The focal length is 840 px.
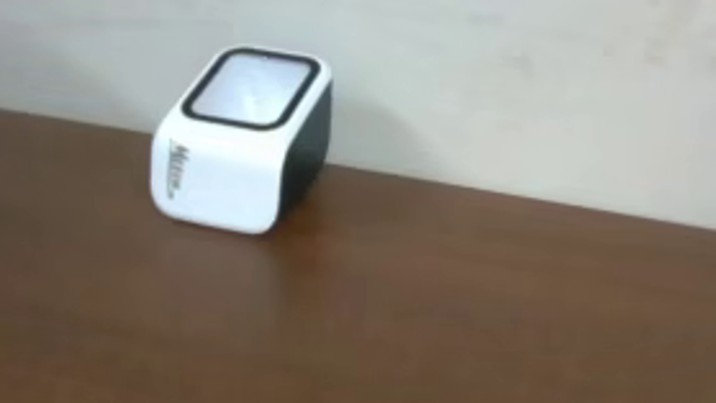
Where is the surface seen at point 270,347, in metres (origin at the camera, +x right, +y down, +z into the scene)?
(-0.045, 0.077, 0.437)

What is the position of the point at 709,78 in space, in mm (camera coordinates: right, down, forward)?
(244, -86, 567)

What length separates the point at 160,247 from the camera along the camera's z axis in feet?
1.75

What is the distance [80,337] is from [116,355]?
26mm

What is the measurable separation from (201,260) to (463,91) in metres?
0.24

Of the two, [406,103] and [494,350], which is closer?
[494,350]

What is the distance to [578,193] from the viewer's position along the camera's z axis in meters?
0.63

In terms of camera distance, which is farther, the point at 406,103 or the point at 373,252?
the point at 406,103

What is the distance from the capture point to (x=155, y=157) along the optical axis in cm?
55.7

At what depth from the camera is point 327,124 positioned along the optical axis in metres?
0.62

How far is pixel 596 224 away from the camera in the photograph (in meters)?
0.60

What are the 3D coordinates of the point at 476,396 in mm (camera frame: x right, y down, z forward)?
(59, 97, 406)

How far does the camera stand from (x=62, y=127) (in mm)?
710

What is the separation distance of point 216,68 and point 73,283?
0.19 metres

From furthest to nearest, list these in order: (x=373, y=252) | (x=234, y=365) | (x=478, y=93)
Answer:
(x=478, y=93) → (x=373, y=252) → (x=234, y=365)

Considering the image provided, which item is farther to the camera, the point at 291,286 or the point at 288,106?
the point at 288,106

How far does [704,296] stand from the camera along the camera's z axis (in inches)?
19.99

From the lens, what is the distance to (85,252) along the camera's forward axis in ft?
1.71

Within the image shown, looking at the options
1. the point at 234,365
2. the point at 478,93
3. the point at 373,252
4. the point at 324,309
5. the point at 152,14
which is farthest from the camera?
the point at 152,14

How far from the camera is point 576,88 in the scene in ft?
1.96

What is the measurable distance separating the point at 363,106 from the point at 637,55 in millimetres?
207

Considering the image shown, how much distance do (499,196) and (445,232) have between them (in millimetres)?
82

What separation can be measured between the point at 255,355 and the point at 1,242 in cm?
19.8
